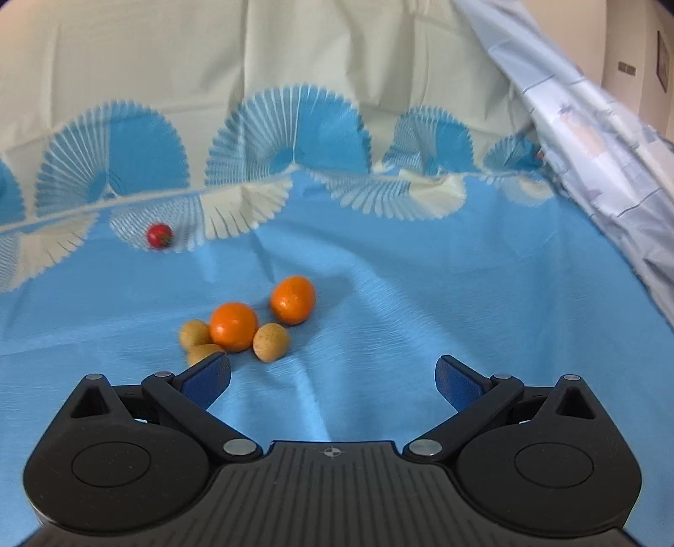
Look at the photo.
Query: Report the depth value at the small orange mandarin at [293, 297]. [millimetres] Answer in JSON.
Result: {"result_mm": 243}
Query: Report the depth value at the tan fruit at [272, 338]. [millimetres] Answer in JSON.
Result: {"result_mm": 217}
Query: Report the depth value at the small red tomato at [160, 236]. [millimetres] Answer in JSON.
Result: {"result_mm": 310}
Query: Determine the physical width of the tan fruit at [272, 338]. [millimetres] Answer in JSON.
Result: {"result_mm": 28}
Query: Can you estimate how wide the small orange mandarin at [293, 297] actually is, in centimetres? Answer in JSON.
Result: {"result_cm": 3.8}
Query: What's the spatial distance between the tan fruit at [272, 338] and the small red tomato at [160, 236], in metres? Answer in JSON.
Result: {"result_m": 0.198}
